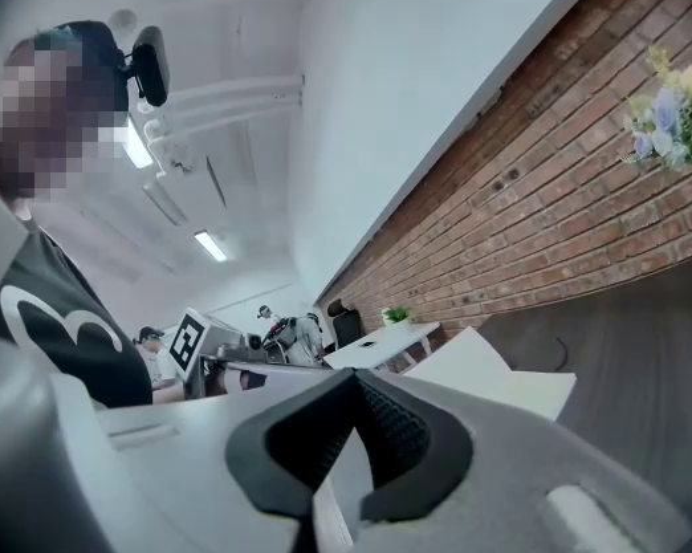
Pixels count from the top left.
Prompt: Of point (528, 289) and the notebook @ (495, 375), which one is farther from the camera?
Response: point (528, 289)

Prompt: Next: point (203, 255) or point (432, 252), which is closer to the camera?
Response: point (432, 252)

Prompt: Compare the depth of point (468, 410) and point (184, 292). Which is farther?
Response: point (184, 292)

Prompt: So which is further, point (442, 146) or point (215, 121)?
Response: point (215, 121)

Prompt: Estimate the distance that separates point (468, 410) and the notebook @ (495, 375). Roughly is fine.
Response: 437 mm

